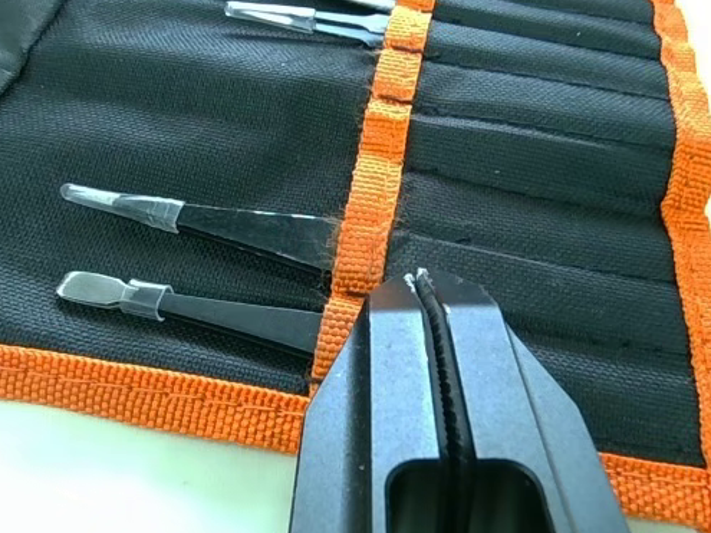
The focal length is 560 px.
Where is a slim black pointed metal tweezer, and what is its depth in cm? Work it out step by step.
Pixel: (298, 240)
Edges: (60, 192), (333, 247)
Apparent size = √((333 − 60)² + (247 − 192)²) = 278 px
Physical size ≈ 5.7 cm
Depth = focal length × physical size ÷ apparent size = 560 × 5.7 ÷ 278 = 11.5 cm
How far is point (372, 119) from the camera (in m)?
0.123
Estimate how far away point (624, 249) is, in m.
0.110
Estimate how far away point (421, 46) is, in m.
0.135
